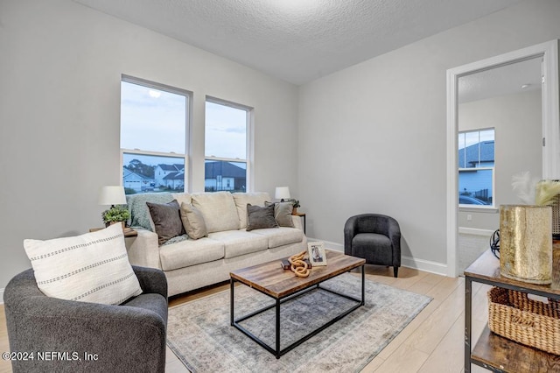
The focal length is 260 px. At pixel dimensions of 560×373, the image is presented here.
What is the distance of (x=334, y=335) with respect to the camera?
6.36 ft

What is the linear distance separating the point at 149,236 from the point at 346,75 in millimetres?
3767

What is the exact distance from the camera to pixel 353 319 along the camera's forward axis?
7.13 feet

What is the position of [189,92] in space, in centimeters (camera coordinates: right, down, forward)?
(-128, -133, 367)

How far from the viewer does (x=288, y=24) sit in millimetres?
3072

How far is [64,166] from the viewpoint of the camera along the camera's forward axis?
2695mm

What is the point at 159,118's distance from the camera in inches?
138

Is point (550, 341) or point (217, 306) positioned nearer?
point (550, 341)

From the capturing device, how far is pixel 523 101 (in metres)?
5.21

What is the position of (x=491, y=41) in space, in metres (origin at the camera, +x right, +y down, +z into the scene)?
(2.39, -1.64, 2.93)

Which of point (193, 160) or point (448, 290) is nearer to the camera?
point (448, 290)

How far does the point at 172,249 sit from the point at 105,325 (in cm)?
155

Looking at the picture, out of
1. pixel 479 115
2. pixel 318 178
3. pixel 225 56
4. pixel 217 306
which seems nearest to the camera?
pixel 217 306

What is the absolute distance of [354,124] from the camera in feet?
13.8

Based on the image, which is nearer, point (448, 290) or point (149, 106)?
point (448, 290)

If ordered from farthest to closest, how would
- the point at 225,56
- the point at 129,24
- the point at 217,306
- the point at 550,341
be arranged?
the point at 225,56 → the point at 129,24 → the point at 217,306 → the point at 550,341

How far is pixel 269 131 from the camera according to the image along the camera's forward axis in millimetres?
4613

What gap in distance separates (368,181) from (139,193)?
3205 mm

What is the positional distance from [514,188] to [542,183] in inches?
3.4

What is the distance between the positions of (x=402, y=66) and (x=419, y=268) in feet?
9.17

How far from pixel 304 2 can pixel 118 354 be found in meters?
3.16

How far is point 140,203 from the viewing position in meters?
2.92

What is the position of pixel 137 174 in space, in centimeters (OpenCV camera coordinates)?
(-182, -15, 331)
